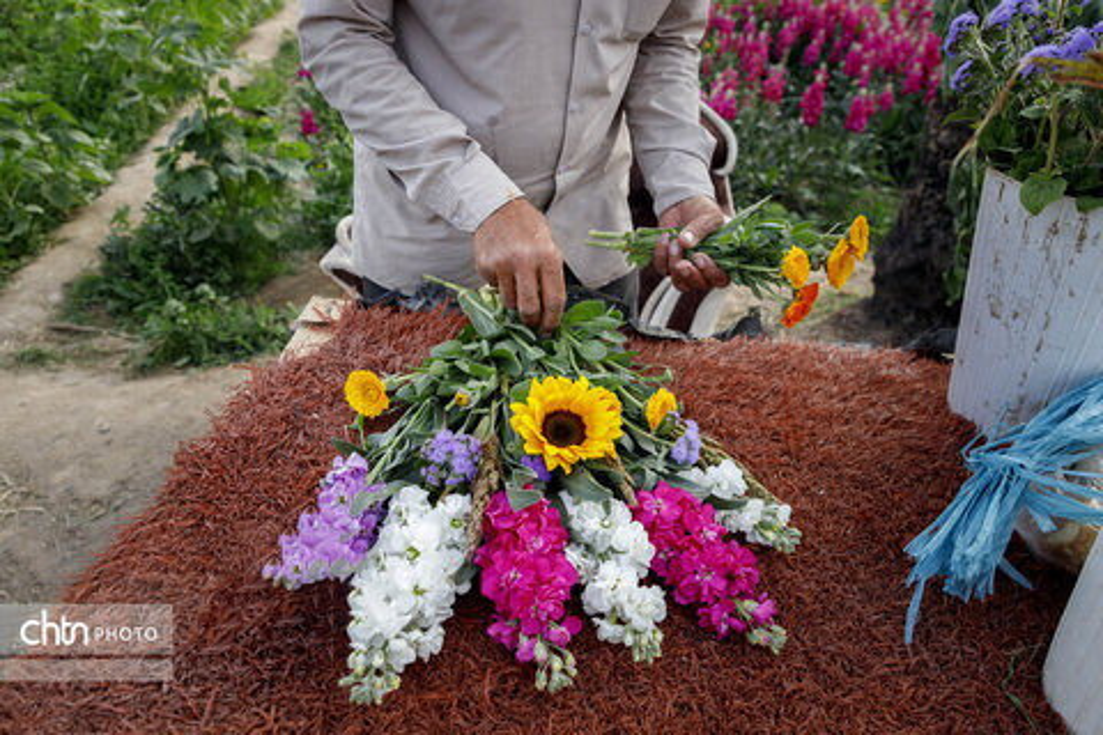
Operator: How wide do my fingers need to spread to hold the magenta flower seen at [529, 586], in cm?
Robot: 8.7 centimetres.
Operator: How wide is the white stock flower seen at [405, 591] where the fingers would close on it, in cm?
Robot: 8.9 centimetres.
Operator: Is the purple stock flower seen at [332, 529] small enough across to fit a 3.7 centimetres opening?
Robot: No.
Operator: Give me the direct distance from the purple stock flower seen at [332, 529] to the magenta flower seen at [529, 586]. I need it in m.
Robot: 0.193 metres.
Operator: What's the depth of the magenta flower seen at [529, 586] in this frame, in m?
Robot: 0.977 metres.
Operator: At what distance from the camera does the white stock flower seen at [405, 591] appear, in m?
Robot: 0.958 metres.
